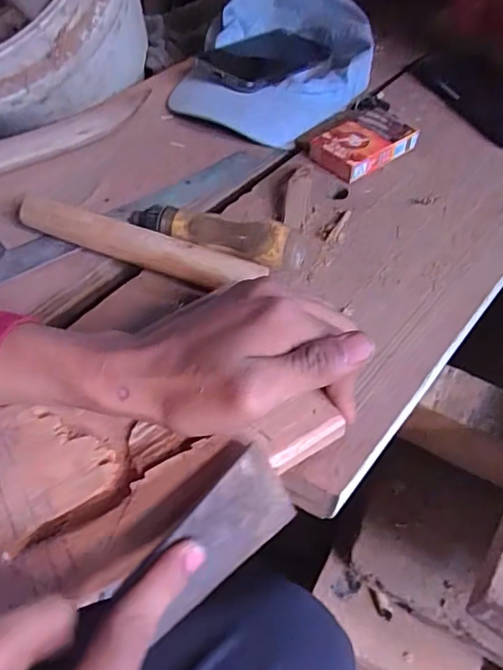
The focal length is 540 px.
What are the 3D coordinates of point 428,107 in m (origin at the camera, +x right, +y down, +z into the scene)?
(0.178, -0.228, 0.540)

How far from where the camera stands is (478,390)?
37.5 centimetres

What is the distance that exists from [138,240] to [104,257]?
0.04m

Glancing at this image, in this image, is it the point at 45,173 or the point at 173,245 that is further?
the point at 45,173

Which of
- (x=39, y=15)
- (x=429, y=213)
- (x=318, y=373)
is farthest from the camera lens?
(x=429, y=213)

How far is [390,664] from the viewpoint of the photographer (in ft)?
1.29

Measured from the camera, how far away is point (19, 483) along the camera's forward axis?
11.16 inches

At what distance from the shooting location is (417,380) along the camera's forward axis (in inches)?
13.46

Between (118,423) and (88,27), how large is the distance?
12.24 inches

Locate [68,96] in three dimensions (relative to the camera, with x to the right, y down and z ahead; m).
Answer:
(-0.166, -0.217, 0.489)

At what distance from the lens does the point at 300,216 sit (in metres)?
0.42

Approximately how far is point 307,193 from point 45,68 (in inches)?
8.95

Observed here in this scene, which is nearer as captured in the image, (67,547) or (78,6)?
(67,547)

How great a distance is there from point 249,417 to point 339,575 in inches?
8.79

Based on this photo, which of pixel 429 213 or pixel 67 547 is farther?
pixel 429 213

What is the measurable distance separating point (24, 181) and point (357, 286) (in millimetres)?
299

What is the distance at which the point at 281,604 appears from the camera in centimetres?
33.6

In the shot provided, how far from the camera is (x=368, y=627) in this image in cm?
38.2

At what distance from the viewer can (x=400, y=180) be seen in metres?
0.47

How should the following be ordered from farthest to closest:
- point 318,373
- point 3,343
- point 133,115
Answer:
point 133,115, point 3,343, point 318,373

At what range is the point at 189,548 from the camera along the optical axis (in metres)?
0.24

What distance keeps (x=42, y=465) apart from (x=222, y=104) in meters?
0.38

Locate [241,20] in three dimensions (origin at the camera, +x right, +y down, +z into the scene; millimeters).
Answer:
(-11, -344, 589)
